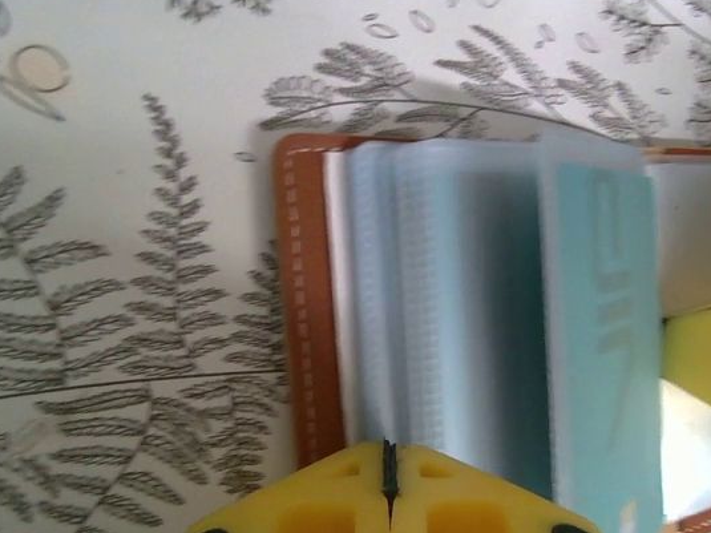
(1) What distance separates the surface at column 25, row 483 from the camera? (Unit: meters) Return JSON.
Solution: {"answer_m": 0.081}
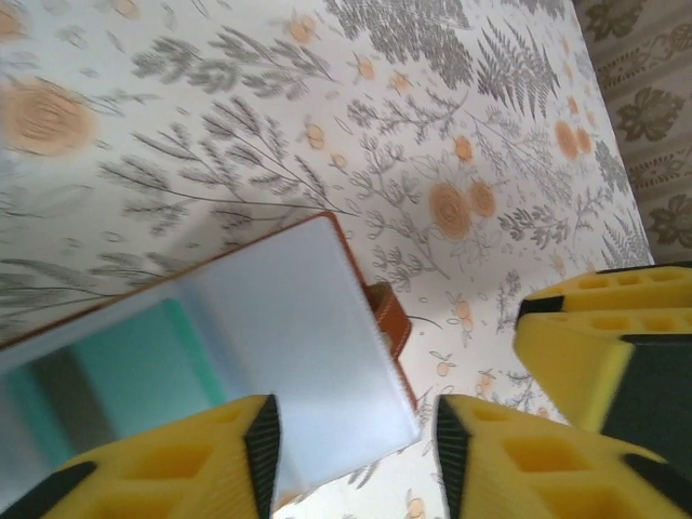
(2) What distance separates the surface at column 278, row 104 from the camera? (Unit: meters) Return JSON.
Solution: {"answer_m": 0.215}
